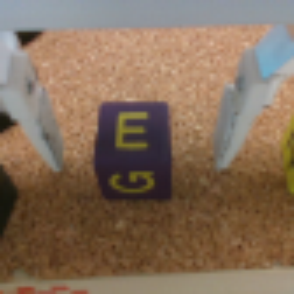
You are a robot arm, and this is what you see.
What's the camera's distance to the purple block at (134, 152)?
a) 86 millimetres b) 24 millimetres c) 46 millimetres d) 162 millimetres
d)
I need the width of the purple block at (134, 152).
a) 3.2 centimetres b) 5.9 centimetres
a)
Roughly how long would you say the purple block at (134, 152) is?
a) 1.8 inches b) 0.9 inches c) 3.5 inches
a)
